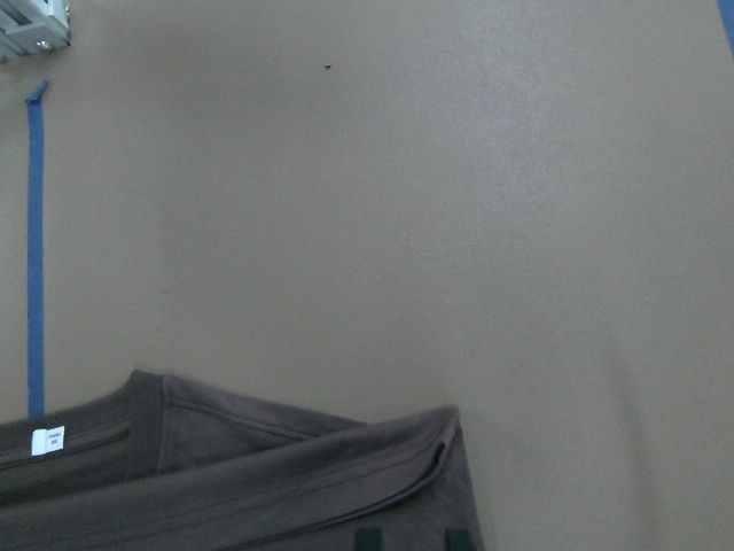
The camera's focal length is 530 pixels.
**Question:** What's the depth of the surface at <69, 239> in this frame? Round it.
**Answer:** 31 cm

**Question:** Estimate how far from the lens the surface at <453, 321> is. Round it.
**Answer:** 27 cm

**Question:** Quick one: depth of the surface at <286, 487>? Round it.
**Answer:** 26 cm

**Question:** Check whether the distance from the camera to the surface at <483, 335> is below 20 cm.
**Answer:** No

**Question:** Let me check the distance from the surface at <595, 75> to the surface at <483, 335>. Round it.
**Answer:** 15 cm

